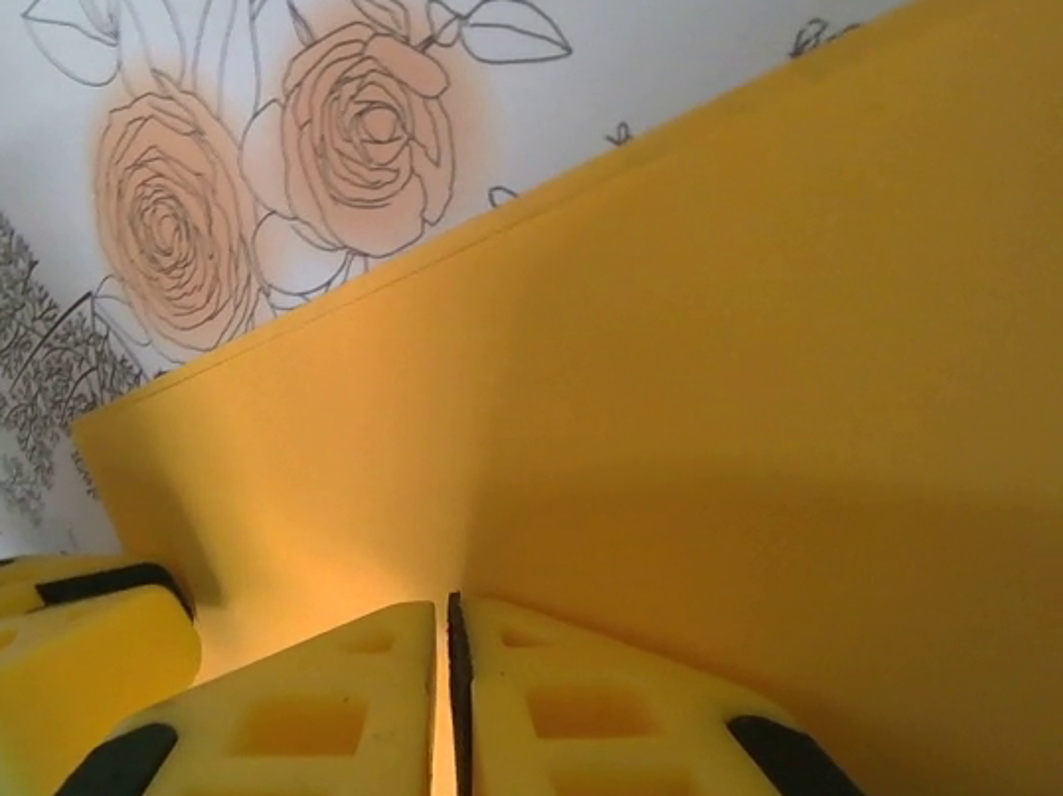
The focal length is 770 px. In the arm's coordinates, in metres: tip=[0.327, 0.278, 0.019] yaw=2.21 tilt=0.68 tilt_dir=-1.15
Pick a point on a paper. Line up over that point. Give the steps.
Paper: pixel (690, 303)
Spot straight below the gripper: (473, 611)
Gap right in the image ≈ 0.024 m
Gap up in the image ≈ 0.043 m
Image right, in the arm's axes = (cos(yaw), sin(yaw)) = (cos(2.21), sin(2.21)) = (-0.597, 0.803)
Image up, in the arm's axes = (-sin(yaw), cos(yaw)) = (-0.803, -0.597)
Move = gap right · image right + gap up · image up = 0.024 · (-0.597, 0.803) + 0.043 · (-0.803, -0.597) = (-0.049, -0.006) m
Goal = tip + move = (0.327, 0.278) + (-0.049, -0.006) = (0.278, 0.272) m
Distance to move = √((-0.049)² + (-0.006)²) = 0.049 m
Lined up to begin with (within 0.02 m)? 0.049 ≥ 0.02, so no
